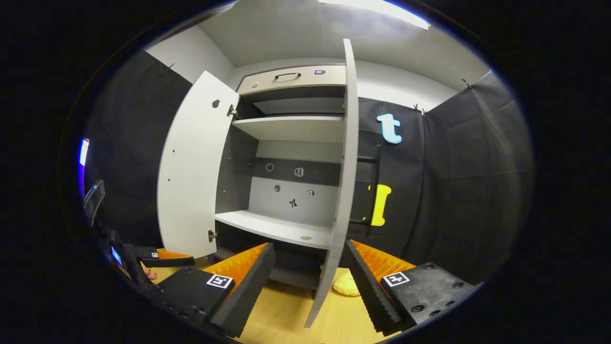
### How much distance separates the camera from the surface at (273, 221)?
63.1 centimeters, roughly.

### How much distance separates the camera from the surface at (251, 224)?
52.3 centimeters, roughly.

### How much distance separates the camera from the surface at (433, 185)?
75.4 centimeters, roughly.

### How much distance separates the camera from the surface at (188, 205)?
39.4 centimeters, roughly.

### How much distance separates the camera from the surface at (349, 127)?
17.8 centimeters, roughly.

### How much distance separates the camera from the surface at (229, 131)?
56.5 centimeters, roughly.

